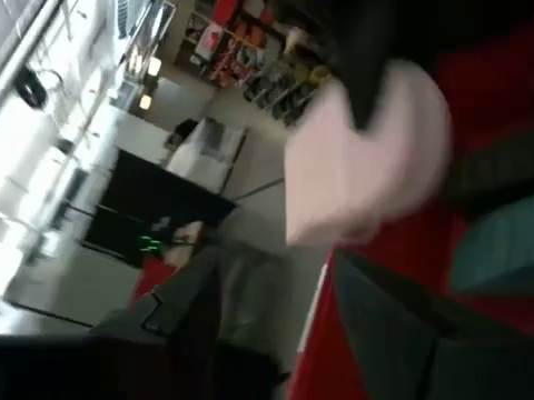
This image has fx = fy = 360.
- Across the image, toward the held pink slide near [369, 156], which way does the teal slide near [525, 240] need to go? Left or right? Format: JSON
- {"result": "left"}
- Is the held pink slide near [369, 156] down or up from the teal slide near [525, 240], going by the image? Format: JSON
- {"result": "up"}
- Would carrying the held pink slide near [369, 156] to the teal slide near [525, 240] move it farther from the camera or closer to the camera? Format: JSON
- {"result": "farther"}
